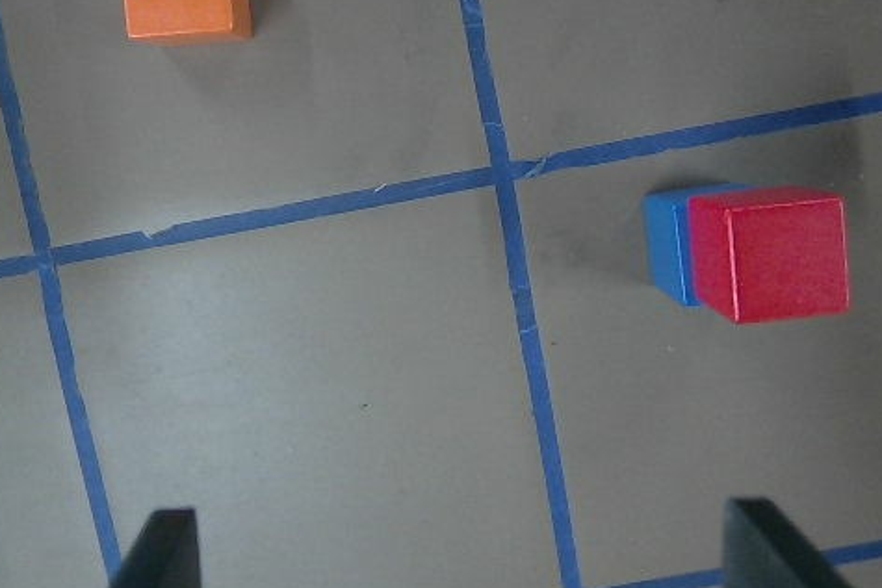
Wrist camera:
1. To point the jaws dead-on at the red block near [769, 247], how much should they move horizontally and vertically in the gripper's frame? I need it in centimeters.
14 cm to the right, then 2 cm up
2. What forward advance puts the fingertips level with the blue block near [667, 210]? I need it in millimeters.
Around 249 mm
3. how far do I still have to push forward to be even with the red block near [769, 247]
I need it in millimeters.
Around 190 mm
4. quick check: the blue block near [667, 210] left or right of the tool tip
Right
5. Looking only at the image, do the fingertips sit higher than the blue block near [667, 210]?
No
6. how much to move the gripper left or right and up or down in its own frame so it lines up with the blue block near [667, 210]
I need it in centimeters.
12 cm to the right, then 3 cm up
